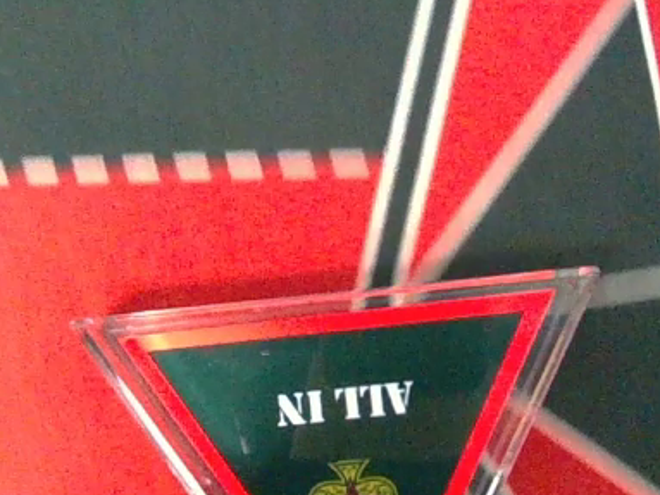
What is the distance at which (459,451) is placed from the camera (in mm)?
87

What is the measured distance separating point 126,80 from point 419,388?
62 mm

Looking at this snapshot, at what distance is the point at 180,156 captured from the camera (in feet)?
0.33

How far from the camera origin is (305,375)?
0.292 ft

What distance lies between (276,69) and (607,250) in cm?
5.4

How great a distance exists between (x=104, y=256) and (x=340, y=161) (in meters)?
0.04

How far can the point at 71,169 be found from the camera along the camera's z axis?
0.10 metres

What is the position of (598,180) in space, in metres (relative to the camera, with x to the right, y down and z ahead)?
(0.038, -0.009, 0.096)

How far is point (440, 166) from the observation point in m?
0.10

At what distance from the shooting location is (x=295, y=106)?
10.0 cm

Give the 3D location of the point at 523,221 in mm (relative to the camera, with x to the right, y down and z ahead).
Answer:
(27, -4, 96)

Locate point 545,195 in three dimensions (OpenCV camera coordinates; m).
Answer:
(0.031, -0.007, 0.096)

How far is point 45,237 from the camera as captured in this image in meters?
0.10

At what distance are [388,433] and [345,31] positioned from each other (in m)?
0.06

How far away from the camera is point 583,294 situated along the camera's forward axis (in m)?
0.09

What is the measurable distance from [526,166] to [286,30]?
0.131ft

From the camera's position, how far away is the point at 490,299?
3.51 inches

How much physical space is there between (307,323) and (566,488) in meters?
0.04
